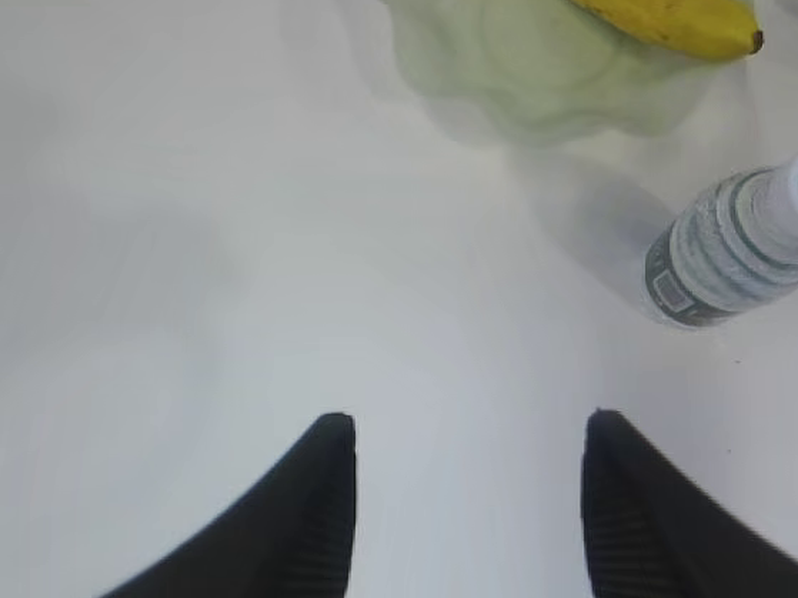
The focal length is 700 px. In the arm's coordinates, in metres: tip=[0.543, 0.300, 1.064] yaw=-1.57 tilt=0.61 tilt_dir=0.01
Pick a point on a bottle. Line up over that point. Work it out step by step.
Bottle: at (750, 237)
Spot straight below the gripper: (465, 456)
Error right in the picture ≈ 0.112 m
Error up in the picture ≈ 0.086 m
Picture right, in the arm's axes = (cos(yaw), sin(yaw)) = (cos(-1.57), sin(-1.57)) = (0.001, -1.000)
Picture up, in the arm's axes = (-sin(yaw), cos(yaw)) = (1.000, 0.001)
Move = error right × picture right + error up × picture up = 0.112 × (0.001, -1.000) + 0.086 × (1.000, 0.001) = (0.086, -0.112) m
Target = tip + move = (0.543, 0.300) + (0.086, -0.112) = (0.629, 0.188) m
Distance to move = √(0.086² + (-0.112)²) = 0.141 m
Already lined up (within 0.02 m)? 0.141 ≥ 0.02, so no
